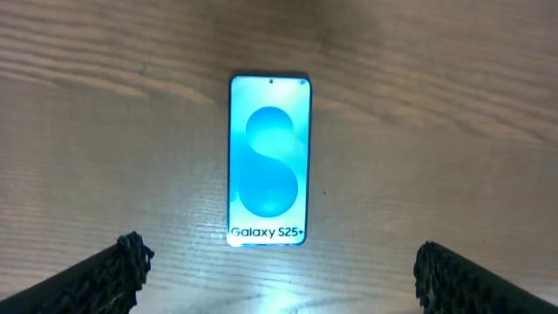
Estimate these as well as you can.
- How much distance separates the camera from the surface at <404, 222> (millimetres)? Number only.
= 293
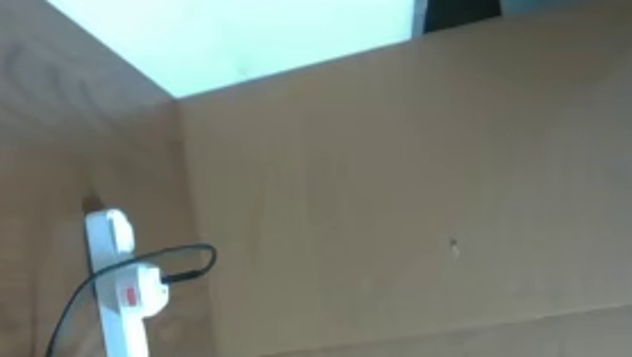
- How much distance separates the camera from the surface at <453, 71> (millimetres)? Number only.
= 1089
